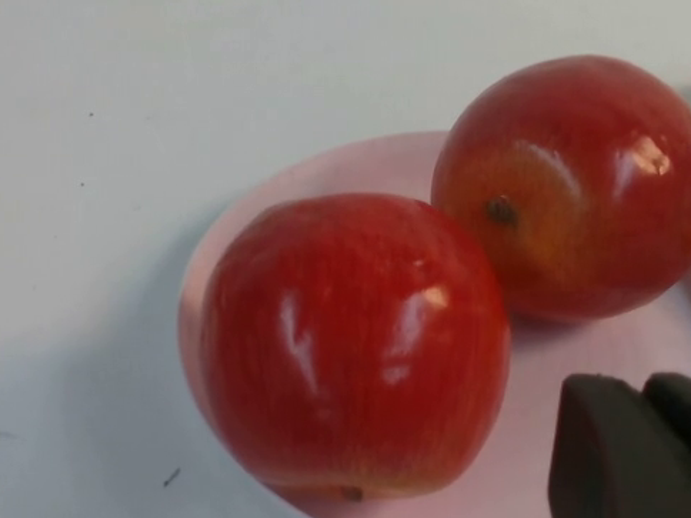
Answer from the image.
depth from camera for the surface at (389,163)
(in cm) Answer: approx. 34 cm
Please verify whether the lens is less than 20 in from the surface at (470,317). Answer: yes
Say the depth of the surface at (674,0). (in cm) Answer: approx. 46 cm
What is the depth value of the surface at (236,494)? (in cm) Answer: approx. 24 cm
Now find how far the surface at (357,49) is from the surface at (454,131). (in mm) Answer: approx. 175 mm
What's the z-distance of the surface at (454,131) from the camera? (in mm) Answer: approx. 269 mm
